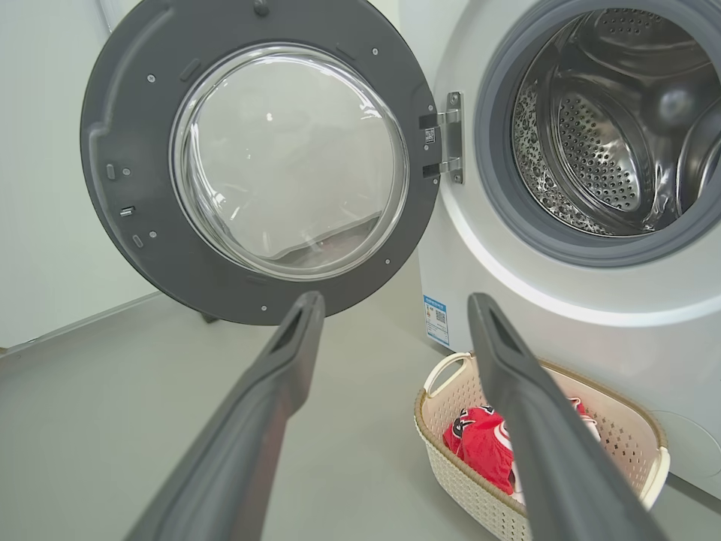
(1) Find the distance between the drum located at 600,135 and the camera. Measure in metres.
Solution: Approximately 0.748m.
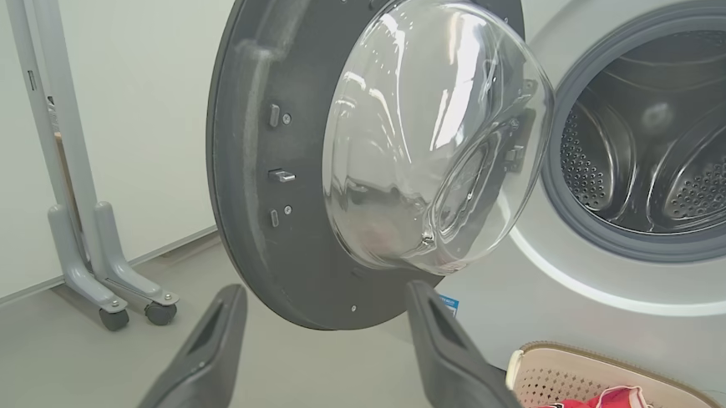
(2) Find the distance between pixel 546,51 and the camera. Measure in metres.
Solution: Approximately 0.600m.
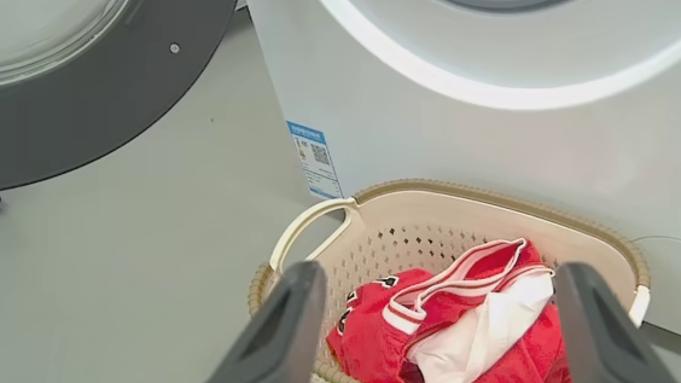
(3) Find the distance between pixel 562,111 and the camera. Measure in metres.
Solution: Approximately 0.460m.
